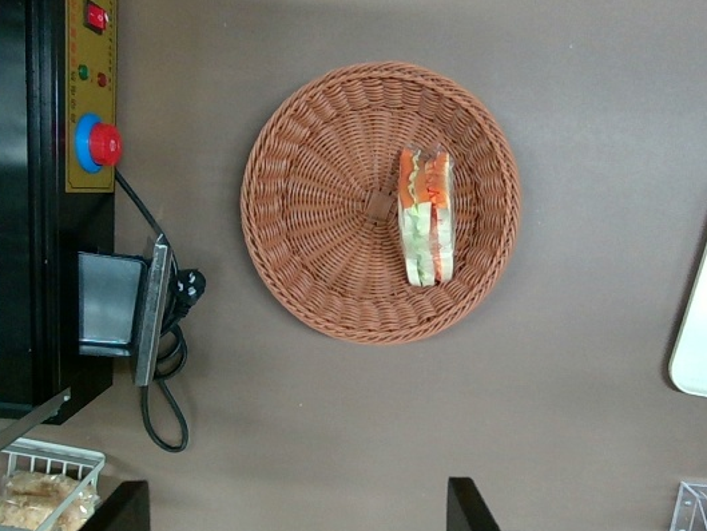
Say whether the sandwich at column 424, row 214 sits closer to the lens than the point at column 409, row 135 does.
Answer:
yes
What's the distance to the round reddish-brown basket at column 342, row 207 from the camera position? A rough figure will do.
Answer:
~59 cm
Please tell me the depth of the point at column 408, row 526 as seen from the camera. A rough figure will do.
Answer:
~65 cm
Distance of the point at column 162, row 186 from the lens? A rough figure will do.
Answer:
~60 cm
